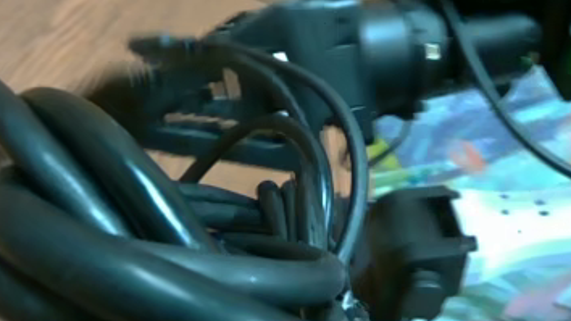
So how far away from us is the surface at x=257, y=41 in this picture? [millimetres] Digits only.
203
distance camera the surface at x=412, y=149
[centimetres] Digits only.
107.4
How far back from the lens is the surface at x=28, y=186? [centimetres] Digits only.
7.8
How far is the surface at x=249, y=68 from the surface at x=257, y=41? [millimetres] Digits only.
16
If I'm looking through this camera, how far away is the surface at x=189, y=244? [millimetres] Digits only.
79
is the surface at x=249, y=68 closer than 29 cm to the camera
yes
